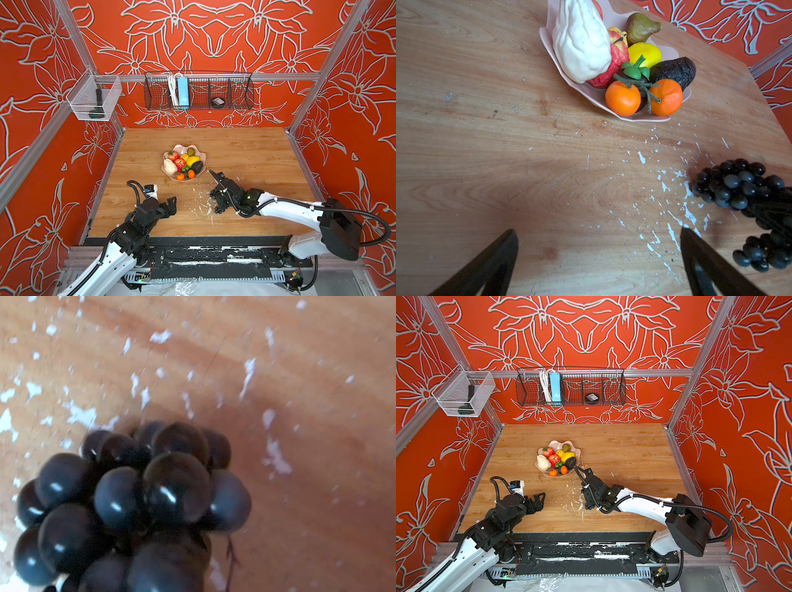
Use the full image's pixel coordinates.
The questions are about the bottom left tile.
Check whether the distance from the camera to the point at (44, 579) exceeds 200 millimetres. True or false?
false

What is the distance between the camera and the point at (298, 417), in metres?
0.191 metres

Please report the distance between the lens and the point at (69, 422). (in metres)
0.166 metres

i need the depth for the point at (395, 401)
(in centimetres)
20.2 centimetres

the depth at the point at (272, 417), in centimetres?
18.8 centimetres

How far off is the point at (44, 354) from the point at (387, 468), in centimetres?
19.6 centimetres

